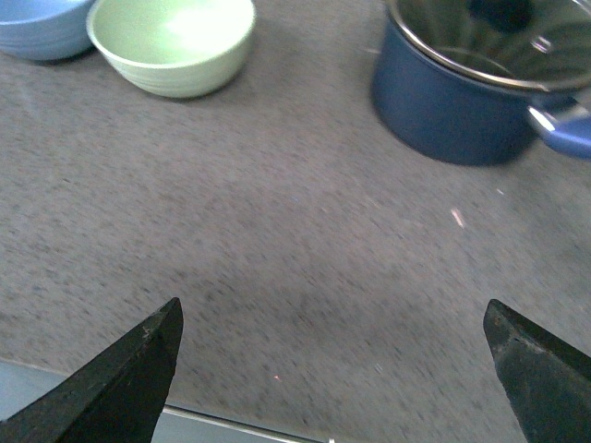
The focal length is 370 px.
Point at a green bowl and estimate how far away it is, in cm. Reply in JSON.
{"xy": [177, 48], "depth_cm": 36.1}
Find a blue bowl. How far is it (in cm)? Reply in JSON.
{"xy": [40, 29], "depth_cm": 29.7}
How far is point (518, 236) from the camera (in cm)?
27.5
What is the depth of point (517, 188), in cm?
29.7
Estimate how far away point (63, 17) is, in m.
0.297
